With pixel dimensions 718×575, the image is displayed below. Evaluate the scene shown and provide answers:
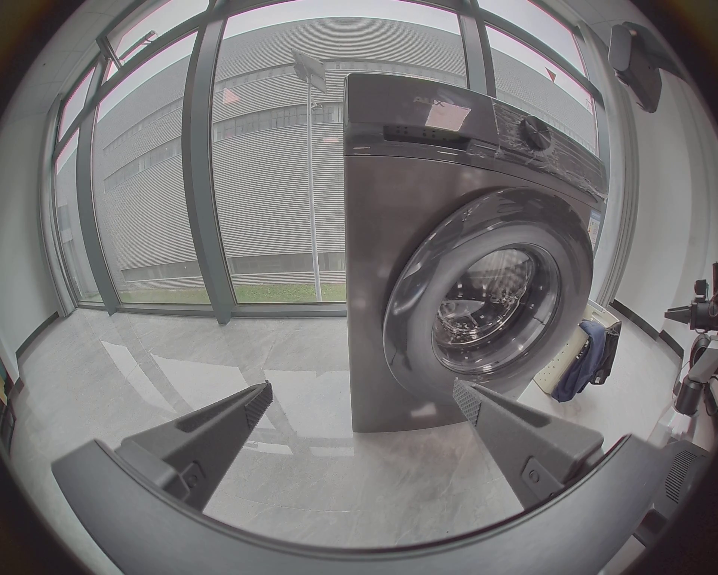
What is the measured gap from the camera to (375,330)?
0.34 m

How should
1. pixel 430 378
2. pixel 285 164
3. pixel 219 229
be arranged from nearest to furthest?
pixel 430 378, pixel 285 164, pixel 219 229

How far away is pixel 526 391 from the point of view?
602 mm

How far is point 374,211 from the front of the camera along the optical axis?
0.25 metres

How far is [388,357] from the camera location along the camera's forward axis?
331 mm

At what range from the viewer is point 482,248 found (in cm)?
26.9

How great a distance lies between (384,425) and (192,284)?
1.39 metres

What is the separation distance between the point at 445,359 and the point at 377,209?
344mm

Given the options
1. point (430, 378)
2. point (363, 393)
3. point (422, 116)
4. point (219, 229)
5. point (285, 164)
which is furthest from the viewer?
point (219, 229)

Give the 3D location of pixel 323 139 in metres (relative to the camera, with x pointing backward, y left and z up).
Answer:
(-0.795, 0.173, 0.719)

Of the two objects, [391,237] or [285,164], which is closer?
[391,237]

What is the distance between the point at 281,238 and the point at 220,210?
0.40 metres

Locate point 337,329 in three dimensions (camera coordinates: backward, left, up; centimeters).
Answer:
(-104.6, 11.7, -23.0)

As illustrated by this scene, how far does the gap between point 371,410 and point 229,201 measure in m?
1.17

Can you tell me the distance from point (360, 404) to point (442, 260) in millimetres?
397

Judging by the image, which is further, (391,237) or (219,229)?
(219,229)

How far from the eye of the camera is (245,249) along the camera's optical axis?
101.7 centimetres

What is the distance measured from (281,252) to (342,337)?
1.894 feet

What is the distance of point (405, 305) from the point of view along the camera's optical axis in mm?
286

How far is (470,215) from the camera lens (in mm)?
245

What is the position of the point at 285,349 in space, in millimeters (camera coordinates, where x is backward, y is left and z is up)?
(-893, 359, -301)

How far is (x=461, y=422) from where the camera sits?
54.1cm

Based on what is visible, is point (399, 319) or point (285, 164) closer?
point (399, 319)
